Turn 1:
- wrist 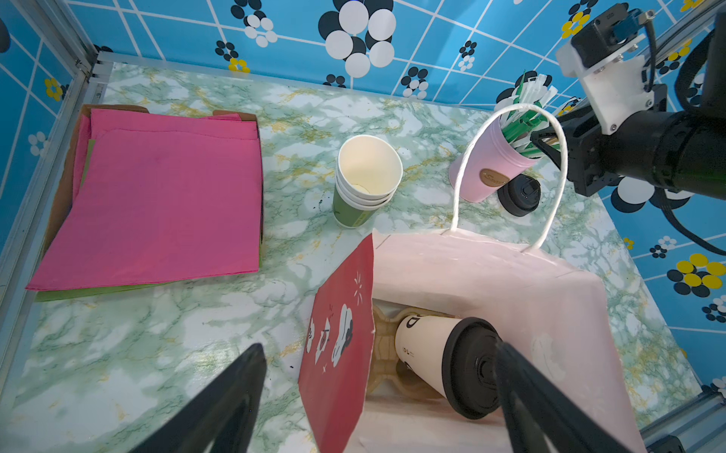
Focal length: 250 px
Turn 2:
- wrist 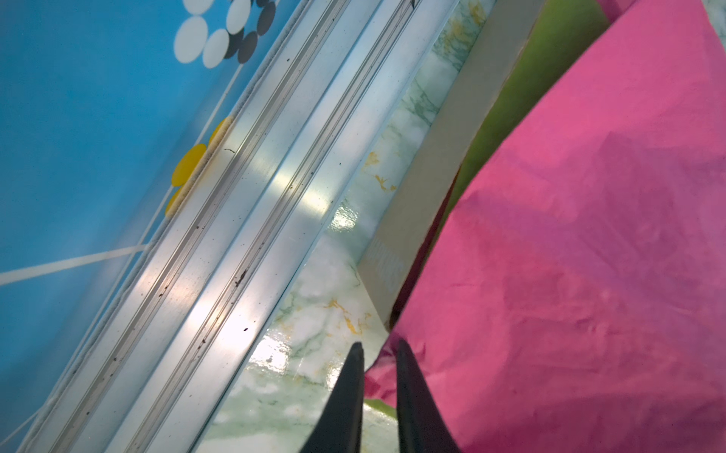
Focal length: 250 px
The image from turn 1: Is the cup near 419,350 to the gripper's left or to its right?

right

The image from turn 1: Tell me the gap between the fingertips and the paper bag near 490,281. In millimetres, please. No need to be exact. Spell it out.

two hundred seventeen millimetres

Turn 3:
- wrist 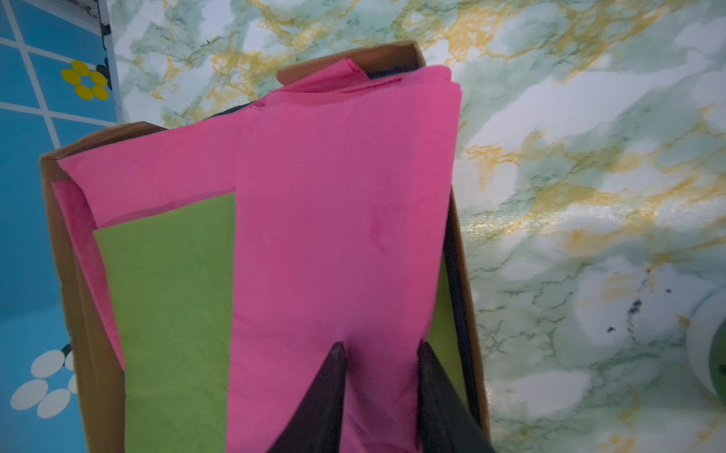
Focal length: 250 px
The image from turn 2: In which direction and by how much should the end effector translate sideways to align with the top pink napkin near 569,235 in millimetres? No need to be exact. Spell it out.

seventy-four millimetres right

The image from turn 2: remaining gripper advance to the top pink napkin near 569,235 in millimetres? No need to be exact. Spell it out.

twenty-one millimetres

